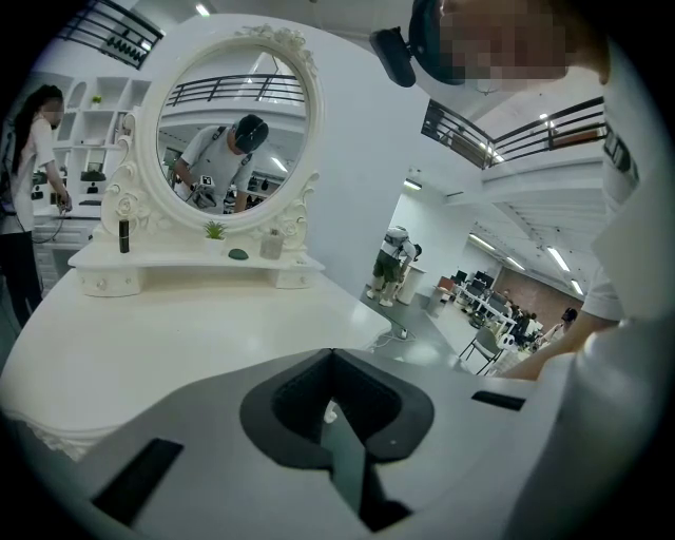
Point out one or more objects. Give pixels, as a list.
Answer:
- oval mirror [234, 136]

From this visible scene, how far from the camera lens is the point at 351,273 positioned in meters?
0.92

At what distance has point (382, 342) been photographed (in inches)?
75.01

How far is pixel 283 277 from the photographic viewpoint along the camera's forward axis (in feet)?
1.64

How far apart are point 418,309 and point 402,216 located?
2.11m

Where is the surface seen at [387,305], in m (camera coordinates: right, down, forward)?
(1.026, 0.688, 2.978)

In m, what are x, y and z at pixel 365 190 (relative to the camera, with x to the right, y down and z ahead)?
(0.160, -0.417, 0.775)

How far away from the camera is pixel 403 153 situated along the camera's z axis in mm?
727

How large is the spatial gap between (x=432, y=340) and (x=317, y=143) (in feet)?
9.67

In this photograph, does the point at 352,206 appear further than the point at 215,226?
Yes

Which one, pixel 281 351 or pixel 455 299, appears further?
pixel 455 299

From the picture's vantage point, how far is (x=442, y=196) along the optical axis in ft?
10.38

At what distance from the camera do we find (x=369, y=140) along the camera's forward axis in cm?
68.6

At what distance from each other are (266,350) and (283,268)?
254 millimetres

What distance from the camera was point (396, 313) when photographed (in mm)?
2774

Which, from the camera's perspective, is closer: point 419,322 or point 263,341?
point 263,341

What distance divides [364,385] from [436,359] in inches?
100.35

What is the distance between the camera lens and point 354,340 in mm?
396
